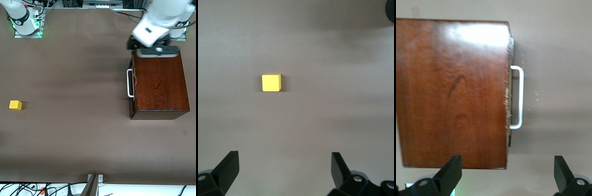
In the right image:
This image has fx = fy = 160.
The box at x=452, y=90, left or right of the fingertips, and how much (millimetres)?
Left: 137 millimetres.
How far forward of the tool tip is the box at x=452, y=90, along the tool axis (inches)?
Approx. 8 inches.
